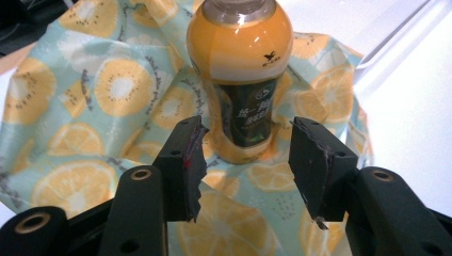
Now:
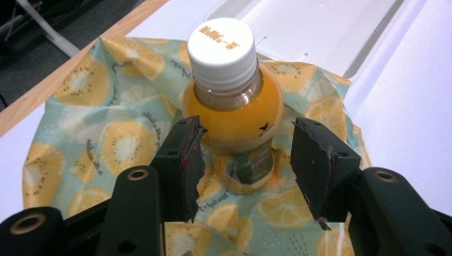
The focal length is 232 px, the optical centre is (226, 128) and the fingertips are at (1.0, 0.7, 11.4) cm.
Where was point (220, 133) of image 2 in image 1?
[221, 55]
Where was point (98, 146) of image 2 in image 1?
[94, 80]
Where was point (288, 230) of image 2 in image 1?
[276, 193]
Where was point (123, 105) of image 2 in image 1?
[127, 44]
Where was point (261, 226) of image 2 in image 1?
[248, 188]
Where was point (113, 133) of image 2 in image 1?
[111, 70]
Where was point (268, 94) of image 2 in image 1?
[280, 20]
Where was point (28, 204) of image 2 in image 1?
[8, 116]
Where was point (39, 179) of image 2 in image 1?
[25, 95]
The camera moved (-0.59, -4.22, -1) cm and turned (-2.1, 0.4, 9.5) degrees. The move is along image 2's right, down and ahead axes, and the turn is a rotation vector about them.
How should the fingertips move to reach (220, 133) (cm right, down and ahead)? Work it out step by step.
Same point in image 1: (221, 55)
Lens distortion: small
Without the rotation = (221, 55) rotated by (2.1, -0.4, -9.5) degrees = (206, 48)
Disparity in y = 48 − 133 = -85 px
Pixels from centre = 48 − 128 = -80 px
Depth = (focal length × move down − pixels from centre × move ahead) / disparity = (232 × (-4.22) − (-80) × (-1)) / (-85) = (-979.04 − 80) / (-85) = -1059.04 / (-85) = 12.5 cm
Right of the camera = (x − centre x) × depth / focal length = (220 − 226) × 12.5 / 232 = -0.3 cm
Down from the camera = (y − centre y) × depth / focal length = (133 − 128) × 12.5 / 232 = 0.3 cm
Offset = (right, down, depth) − fingertips = (-0.3, 0.3, 12.5) − (1.0, 0.7, 11.4) = (-1.3, -0.4, 1.1) cm
Would the fingertips close on that exact spot? maybe
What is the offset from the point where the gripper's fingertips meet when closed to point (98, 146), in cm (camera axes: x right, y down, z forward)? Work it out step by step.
Same point in image 1: (94, 80)
Lens distortion: small
Without the rotation = (94, 80) rotated by (2.1, -0.4, -9.5) degrees = (84, 94)
Disparity in y = 94 − 146 = -52 px
Pixels from centre = 94 − 128 = -34 px
Depth = (focal length × move down − pixels from centre × move ahead) / disparity = (232 × (-4.22) − (-34) × (-1)) / (-52) = (-979.04 − 34) / (-52) = -1013.04 / (-52) = 19.5 cm
Right of the camera = (x − centre x) × depth / focal length = (98 − 226) × 19.5 / 232 = -10.8 cm
Down from the camera = (y − centre y) × depth / focal length = (146 − 128) × 19.5 / 232 = 1.5 cm
Offset = (right, down, depth) − fingertips = (-10.8, 1.5, 19.5) − (1.0, 0.7, 11.4) = (-11.8, 0.8, 8.1) cm
Would the fingertips close on that exact spot? no
